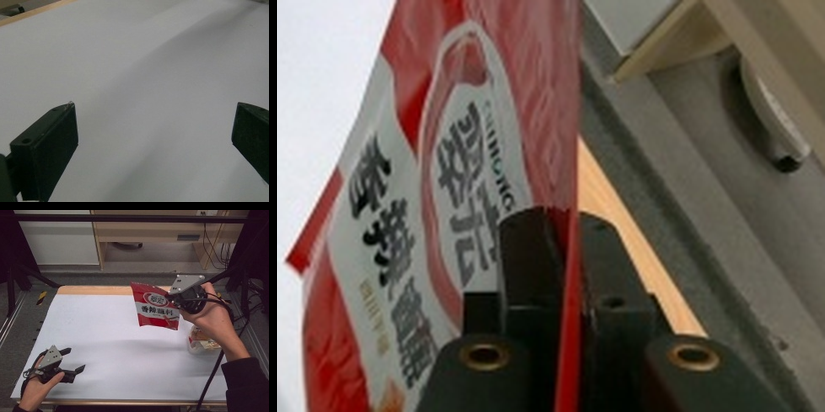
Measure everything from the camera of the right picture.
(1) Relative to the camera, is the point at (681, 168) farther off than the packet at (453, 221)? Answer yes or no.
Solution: yes
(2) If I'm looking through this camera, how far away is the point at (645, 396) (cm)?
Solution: It's about 7.1 cm away.
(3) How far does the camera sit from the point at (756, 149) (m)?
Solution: About 1.892 m from the camera.
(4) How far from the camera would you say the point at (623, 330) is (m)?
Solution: That's 0.078 m.
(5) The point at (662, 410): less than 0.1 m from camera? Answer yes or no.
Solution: yes
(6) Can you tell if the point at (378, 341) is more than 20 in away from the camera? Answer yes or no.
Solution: no
